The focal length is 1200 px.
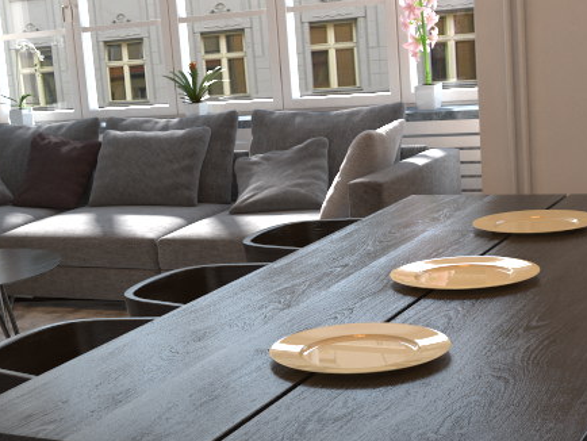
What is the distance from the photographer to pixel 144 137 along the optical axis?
6.28 metres

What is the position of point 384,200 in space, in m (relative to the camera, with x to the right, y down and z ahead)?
(0.37, -0.08, 4.95)

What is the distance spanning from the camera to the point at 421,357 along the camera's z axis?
2307mm

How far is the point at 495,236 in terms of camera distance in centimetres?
348

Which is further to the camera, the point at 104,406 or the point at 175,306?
the point at 175,306

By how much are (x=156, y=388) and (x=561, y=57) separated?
10.8 ft

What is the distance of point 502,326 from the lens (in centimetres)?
253

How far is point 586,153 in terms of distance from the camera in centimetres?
512

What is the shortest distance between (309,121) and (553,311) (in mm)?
3489

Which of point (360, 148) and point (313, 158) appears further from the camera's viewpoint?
point (313, 158)

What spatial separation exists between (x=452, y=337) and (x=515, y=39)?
292 cm

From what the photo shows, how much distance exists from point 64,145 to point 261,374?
175 inches

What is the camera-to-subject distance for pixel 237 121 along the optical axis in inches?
246

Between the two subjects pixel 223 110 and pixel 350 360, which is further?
pixel 223 110

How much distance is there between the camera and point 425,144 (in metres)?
6.08

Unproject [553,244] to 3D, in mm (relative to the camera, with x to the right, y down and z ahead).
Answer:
(694, 65, 3310)

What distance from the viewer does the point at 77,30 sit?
7213 millimetres

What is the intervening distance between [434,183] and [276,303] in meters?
2.71

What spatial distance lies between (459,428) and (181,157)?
4.31 metres

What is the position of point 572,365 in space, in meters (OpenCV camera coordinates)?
(0.50, 0.27, 2.24)

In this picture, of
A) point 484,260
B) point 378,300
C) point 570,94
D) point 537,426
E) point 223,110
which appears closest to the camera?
point 537,426

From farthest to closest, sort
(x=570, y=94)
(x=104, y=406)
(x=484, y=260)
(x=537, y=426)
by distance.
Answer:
(x=570, y=94)
(x=484, y=260)
(x=104, y=406)
(x=537, y=426)

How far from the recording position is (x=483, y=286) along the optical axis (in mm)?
2837
